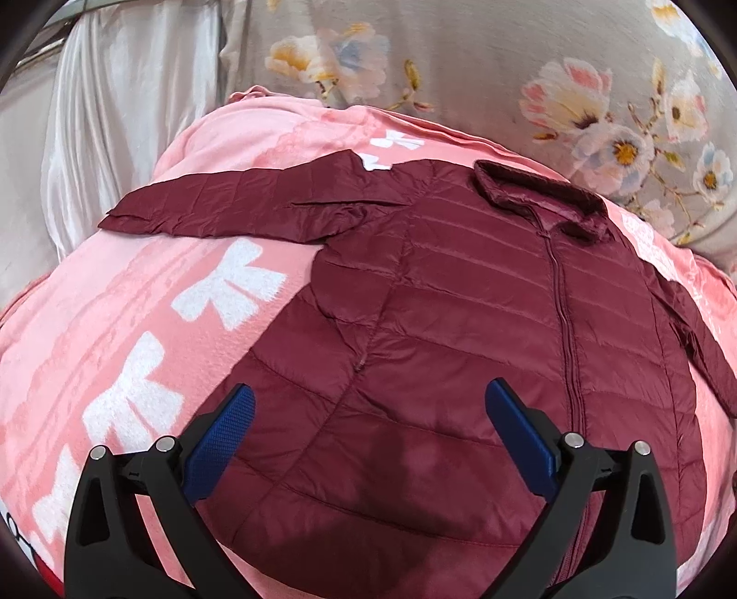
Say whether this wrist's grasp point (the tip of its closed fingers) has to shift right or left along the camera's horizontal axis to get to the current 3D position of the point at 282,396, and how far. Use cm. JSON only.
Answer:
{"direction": "left", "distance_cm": 5.6}

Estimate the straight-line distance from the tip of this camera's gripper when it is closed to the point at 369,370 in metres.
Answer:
0.060

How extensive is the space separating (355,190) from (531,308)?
0.809 feet

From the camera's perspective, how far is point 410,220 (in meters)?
0.323

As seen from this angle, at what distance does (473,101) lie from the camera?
43.7 centimetres

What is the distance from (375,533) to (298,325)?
0.158 m

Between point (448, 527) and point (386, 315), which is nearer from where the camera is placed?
point (448, 527)

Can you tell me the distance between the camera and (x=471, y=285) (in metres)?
0.251

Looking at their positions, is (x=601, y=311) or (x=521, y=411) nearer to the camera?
(x=521, y=411)

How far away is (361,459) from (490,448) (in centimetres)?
7.8

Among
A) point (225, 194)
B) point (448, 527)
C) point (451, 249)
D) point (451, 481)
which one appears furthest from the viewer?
point (225, 194)

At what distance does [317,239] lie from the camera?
310 millimetres

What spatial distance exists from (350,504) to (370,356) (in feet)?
0.337

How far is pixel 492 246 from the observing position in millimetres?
299

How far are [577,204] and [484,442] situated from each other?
0.431 m

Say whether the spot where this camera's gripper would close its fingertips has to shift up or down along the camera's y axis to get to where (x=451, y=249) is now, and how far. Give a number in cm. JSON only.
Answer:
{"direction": "up", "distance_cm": 8.7}

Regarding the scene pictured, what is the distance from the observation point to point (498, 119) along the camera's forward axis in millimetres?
447

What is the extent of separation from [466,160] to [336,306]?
43.5 centimetres

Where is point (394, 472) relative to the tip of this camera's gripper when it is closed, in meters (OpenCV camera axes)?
(0.015, 0.062, 0.006)

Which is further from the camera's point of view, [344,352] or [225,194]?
[225,194]

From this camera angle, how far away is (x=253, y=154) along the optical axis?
413mm

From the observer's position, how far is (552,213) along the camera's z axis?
36.5 cm

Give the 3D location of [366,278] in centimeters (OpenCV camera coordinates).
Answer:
(-0.2, -1.8, 25.3)

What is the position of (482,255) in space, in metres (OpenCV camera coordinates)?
(0.123, -0.047, 0.285)

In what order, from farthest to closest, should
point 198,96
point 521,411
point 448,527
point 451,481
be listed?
point 198,96
point 451,481
point 448,527
point 521,411

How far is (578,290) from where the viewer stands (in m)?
0.264

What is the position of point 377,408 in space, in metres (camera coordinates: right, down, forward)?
(0.006, 0.069, 0.169)
